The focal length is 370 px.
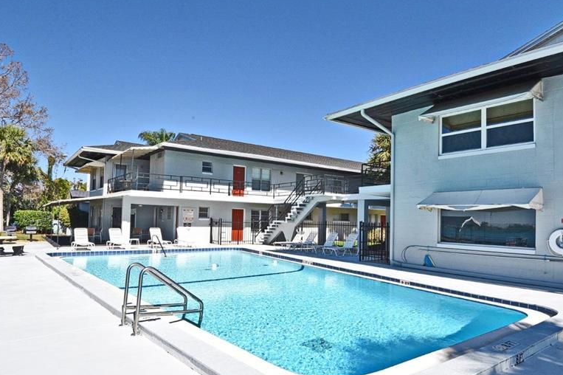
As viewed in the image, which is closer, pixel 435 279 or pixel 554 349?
pixel 554 349

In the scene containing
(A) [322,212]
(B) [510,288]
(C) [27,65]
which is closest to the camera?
(B) [510,288]

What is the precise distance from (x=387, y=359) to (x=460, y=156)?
870cm

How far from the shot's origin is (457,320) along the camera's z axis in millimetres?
7838

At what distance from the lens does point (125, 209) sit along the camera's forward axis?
71.1 ft

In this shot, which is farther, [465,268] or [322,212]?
[322,212]

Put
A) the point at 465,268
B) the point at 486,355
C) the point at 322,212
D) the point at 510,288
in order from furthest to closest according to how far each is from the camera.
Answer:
the point at 322,212 → the point at 465,268 → the point at 510,288 → the point at 486,355

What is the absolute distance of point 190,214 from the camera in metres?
24.2

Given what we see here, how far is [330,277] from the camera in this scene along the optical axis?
503 inches

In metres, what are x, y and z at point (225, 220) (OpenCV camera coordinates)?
(-3.90, 2.32, 25.48)

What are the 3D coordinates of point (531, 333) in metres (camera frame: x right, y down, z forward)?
(3.89, 2.27, 5.65)

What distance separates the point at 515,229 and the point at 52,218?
32335 mm

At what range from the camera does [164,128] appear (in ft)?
151

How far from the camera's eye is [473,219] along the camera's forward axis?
12.0 m

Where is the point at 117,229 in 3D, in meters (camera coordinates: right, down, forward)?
(-9.53, 2.49, 21.26)

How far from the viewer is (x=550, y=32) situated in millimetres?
13192

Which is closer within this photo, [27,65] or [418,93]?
[418,93]

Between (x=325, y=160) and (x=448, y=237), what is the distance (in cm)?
2225

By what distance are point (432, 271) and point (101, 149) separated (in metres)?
20.7

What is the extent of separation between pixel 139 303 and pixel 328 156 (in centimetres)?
3401

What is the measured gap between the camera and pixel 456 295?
9223mm

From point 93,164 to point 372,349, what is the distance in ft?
89.4

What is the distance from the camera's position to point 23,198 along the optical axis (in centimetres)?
3182
